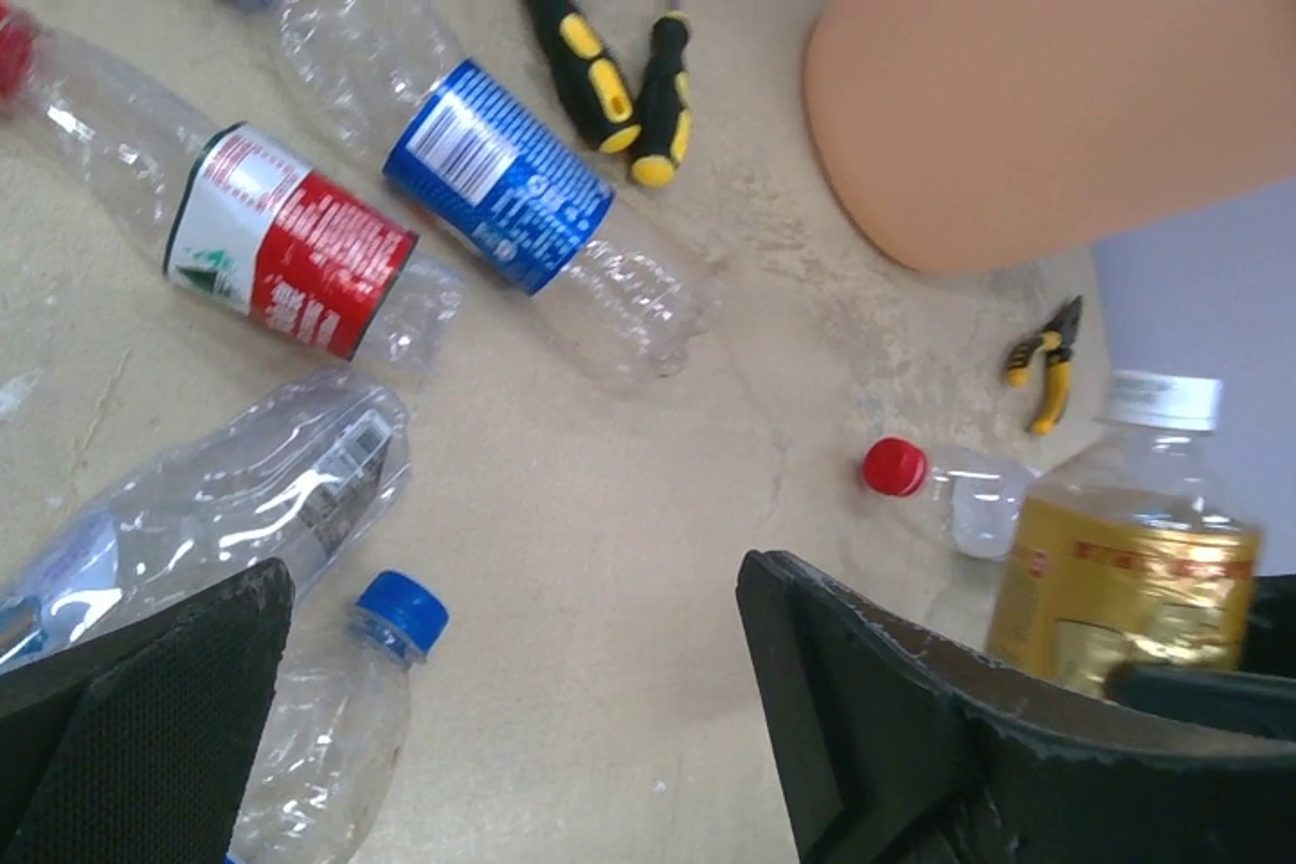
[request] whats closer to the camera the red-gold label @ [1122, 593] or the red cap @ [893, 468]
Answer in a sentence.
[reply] Looking at the red-gold label @ [1122, 593] and the red cap @ [893, 468], what sits nearer the lens is the red-gold label.
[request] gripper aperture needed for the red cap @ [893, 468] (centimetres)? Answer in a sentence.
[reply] The real-world width of the red cap @ [893, 468] is close to 3.4 centimeters.
